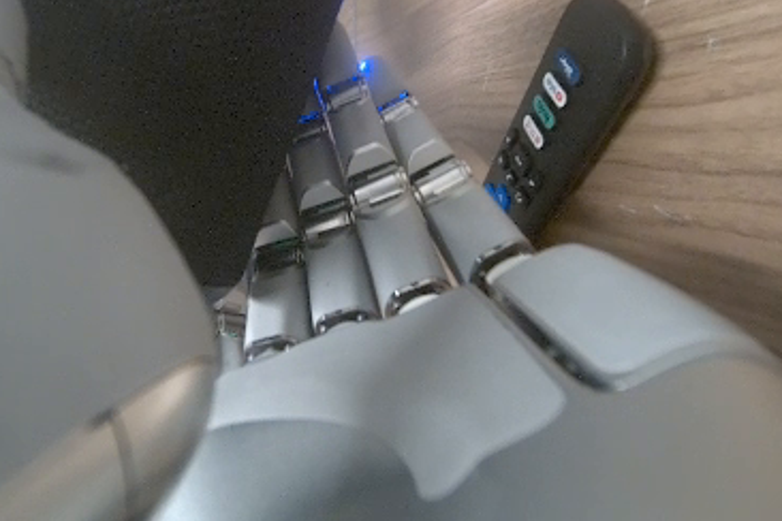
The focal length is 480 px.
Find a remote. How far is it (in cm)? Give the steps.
Location: (592, 67)
Endpoints: (527, 95), (609, 136)
Apparent span = sqrt((609 - 527)^2 + (136 - 95)^2) = 92 px
Actual span ≈ 3.5 cm
Depth = focal length * actual span / apparent span = 480 * 3.5 / 92 = 18.3 cm
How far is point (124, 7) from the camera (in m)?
0.082
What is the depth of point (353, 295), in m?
0.093
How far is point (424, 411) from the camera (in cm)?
6.0
